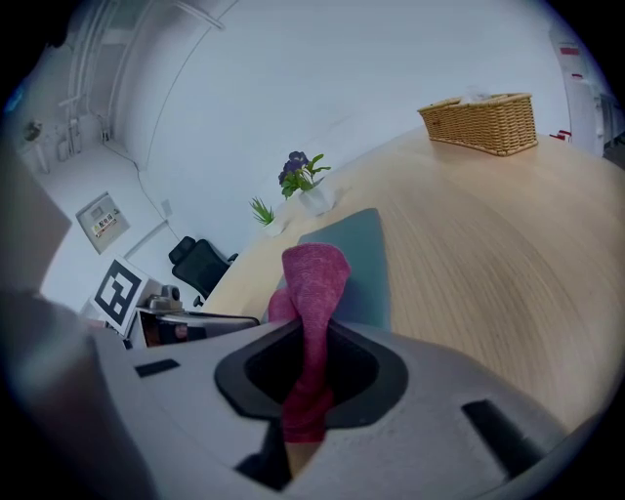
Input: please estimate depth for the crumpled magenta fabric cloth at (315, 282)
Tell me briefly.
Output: Close to 10.3cm.
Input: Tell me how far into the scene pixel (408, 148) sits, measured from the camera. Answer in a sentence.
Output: It's about 36.7cm away.
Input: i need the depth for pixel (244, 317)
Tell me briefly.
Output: Depth: 15.2cm.
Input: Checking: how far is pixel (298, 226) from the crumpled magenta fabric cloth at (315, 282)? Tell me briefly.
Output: About 31.7cm.
